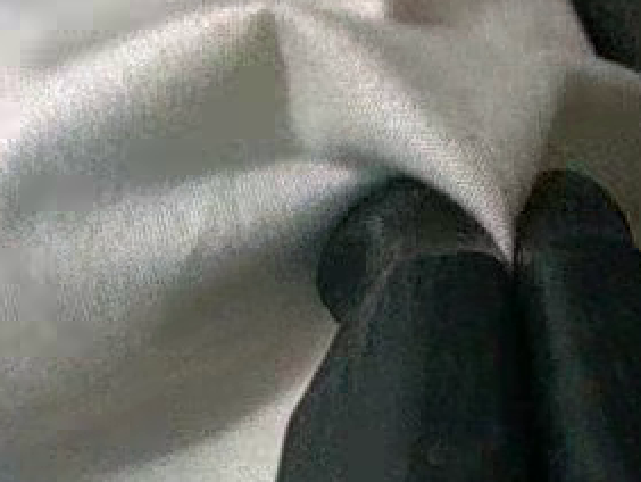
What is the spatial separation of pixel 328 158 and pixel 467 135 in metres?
0.014

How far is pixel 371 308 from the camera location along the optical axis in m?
0.073

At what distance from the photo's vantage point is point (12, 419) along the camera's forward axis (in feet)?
0.322

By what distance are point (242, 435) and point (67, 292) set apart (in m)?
0.024

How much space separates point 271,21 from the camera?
93 mm

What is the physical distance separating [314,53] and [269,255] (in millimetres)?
21

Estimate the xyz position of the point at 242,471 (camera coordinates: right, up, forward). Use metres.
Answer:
(-0.008, -0.024, 0.099)

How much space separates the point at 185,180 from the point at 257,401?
2.5 centimetres

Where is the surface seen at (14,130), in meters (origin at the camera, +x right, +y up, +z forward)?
(-0.029, 0.011, 0.092)

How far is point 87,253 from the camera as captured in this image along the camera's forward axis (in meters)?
0.093

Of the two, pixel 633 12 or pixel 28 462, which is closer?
pixel 28 462

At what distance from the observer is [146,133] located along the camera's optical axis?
0.092 meters

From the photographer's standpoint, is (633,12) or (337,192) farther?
(633,12)

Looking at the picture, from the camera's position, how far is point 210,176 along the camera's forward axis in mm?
93

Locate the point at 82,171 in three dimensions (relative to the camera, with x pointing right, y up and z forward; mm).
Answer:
(-23, 7, 92)

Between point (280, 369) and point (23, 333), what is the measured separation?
26 millimetres

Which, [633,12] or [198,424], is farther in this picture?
[633,12]

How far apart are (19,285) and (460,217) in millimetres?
43

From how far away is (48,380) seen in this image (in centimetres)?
9.7

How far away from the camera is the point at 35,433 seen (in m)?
0.099

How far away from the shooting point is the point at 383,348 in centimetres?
6.7
